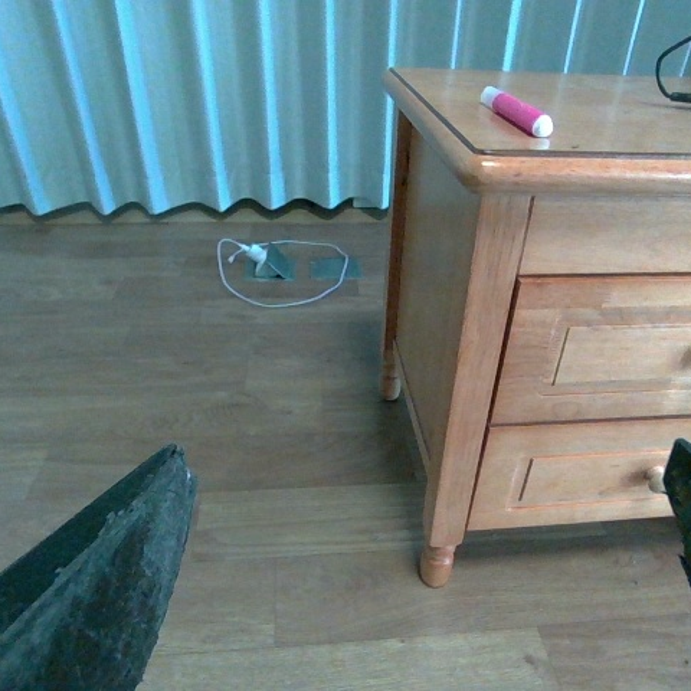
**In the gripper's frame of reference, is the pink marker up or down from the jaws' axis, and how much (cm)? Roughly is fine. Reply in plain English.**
For the arm to point straight at the pink marker, its up/down shift in the gripper's own frame is 1 cm up.

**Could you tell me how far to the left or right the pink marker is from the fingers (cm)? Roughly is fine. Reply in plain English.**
The left-right offset of the pink marker with respect to the end effector is 11 cm to the right.

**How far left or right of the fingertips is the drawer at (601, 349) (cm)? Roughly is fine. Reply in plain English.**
In the left-right direction, the drawer at (601, 349) is displaced from the claw by 19 cm to the right.

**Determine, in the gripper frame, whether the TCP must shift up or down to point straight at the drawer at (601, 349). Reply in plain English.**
In the gripper's frame, the vertical direction toward the drawer at (601, 349) is down.

